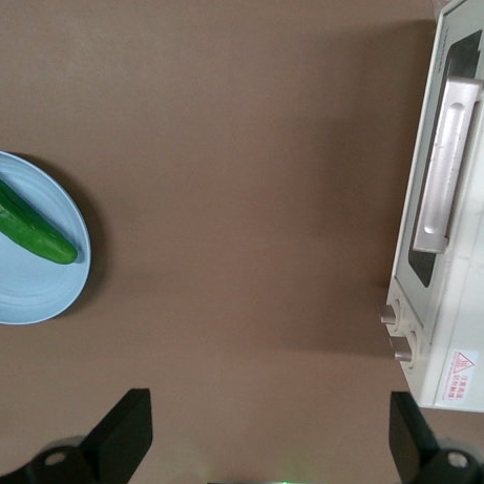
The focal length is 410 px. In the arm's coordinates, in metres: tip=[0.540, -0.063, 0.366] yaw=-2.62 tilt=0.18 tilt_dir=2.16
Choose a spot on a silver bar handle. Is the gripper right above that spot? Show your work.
Silver bar handle: at (461, 91)
Spot straight below the gripper: (293, 205)
Error right in the image: about 0.127 m
Error up in the image: about 0.119 m
Image right, in the arm's axes = (cos(yaw), sin(yaw)) = (cos(-2.62), sin(-2.62)) = (-0.867, -0.498)
Image up, in the arm's axes = (-sin(yaw), cos(yaw)) = (0.498, -0.867)
Move = error right * image right + error up * image up = 0.127 * (-0.867, -0.498) + 0.119 * (0.498, -0.867) = (-0.051, -0.166) m
New position = tip + move = (0.540, -0.063) + (-0.051, -0.166) = (0.489, -0.229) m
Distance to move = sqrt((-0.051)^2 + (-0.166)^2) = 0.174 m
Lined up (within 0.02 m)? 0.174 >= 0.02, so no
